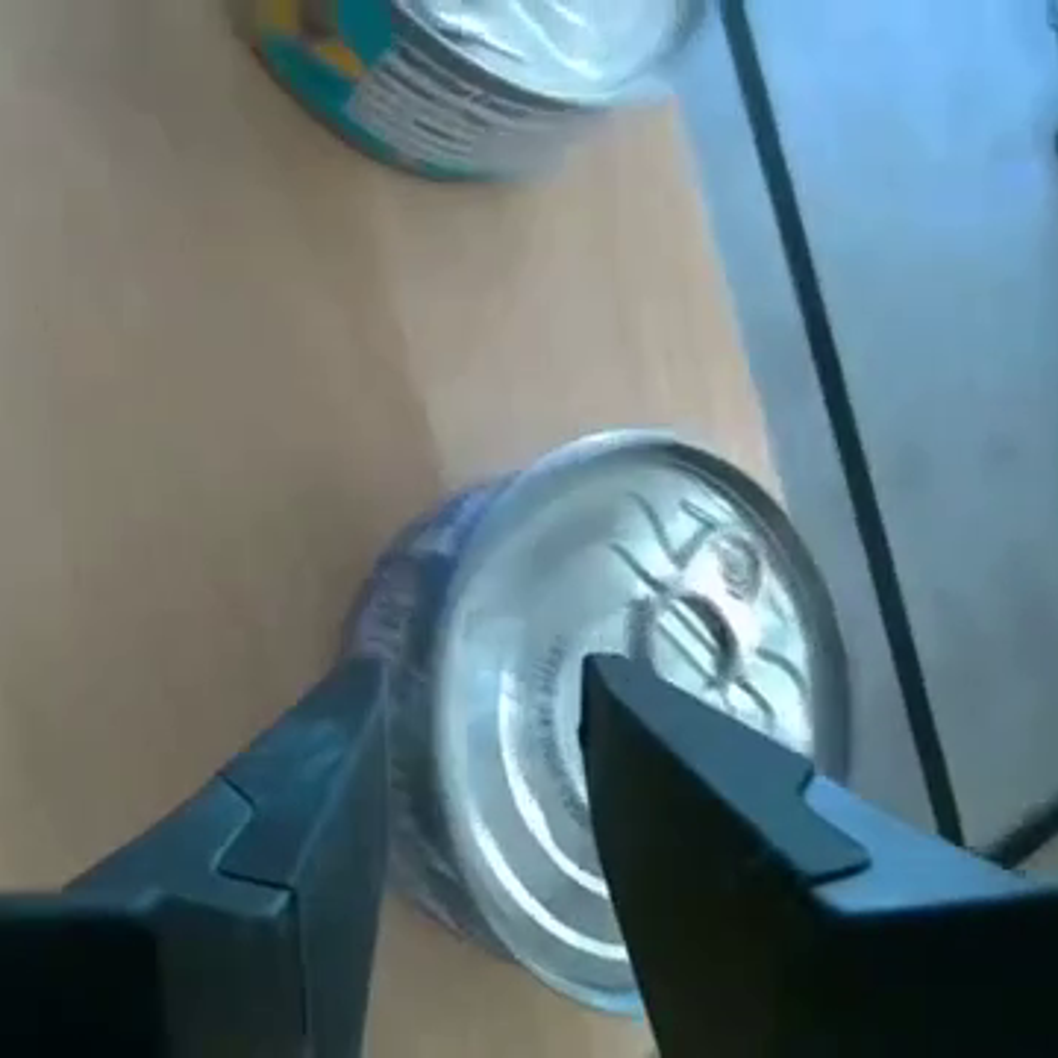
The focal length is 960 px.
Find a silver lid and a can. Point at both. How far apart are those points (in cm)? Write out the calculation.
Silver lid: at (577, 48), depth ≈ 15.5 cm
Can: at (621, 553), depth ≈ 14.7 cm
Gap in the image plane ≈ 8.2 cm
Depth gap = 15.5 - 14.7 = 0.8 cm
Straight-line distance = √(gap in the image plane² + depth gap²) = √(8.2² + 0.8²) = 8.2 cm
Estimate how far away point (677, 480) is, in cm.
15.5
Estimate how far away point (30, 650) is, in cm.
13.4
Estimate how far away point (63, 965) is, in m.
0.04
